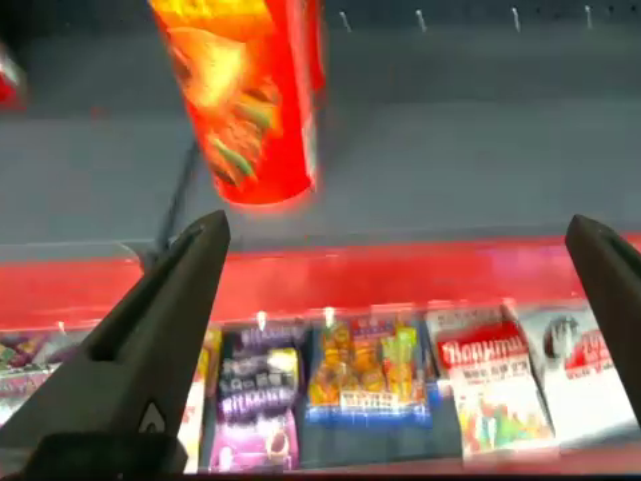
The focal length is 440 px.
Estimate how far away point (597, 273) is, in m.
0.11
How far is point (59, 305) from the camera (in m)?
0.24
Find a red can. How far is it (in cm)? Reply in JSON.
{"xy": [237, 39], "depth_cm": 18.5}
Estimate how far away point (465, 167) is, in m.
0.28
